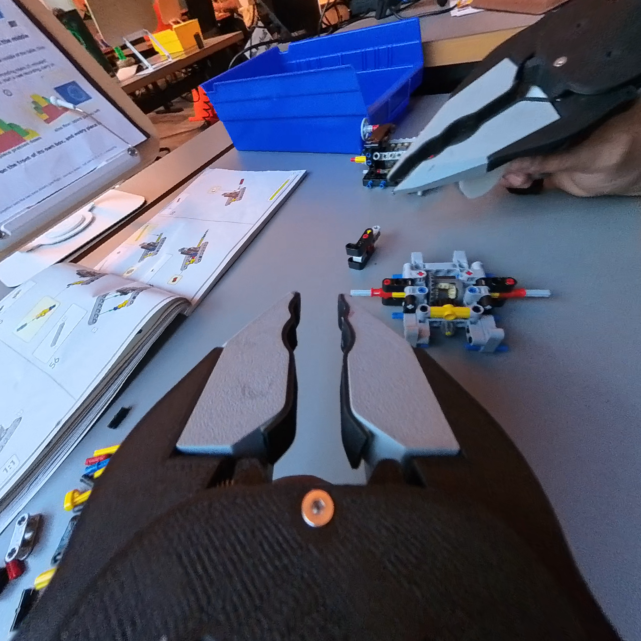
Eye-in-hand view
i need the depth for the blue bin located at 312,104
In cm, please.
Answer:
36.7 cm
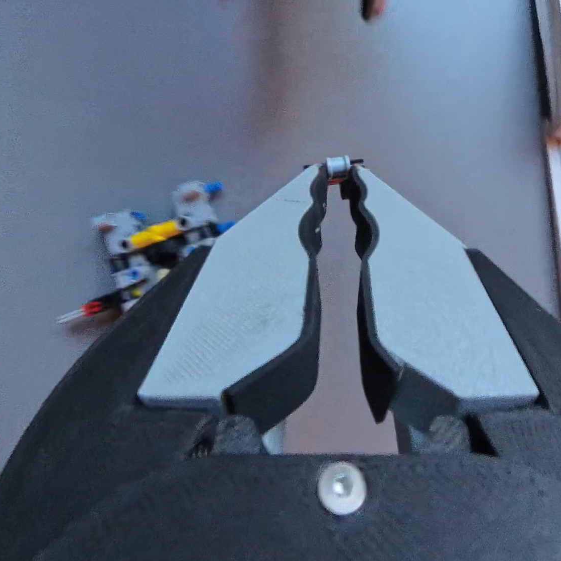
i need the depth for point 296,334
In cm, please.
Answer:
7.7 cm
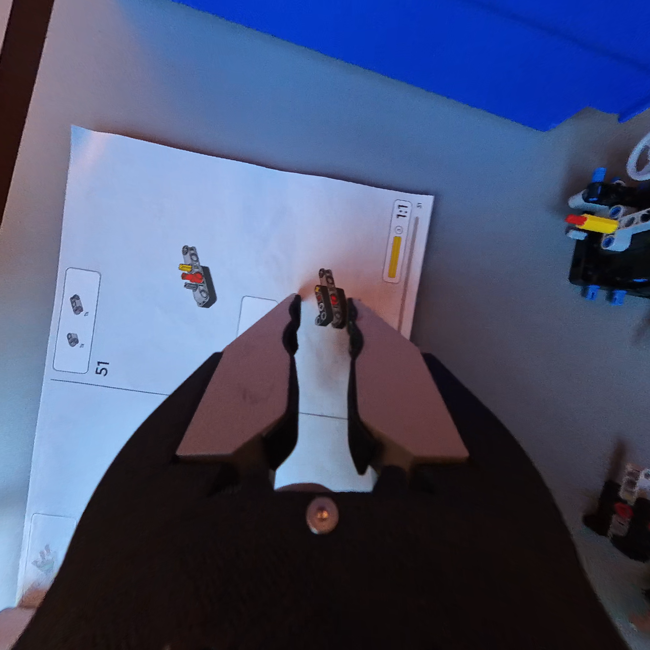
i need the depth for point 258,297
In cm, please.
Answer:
15.3 cm
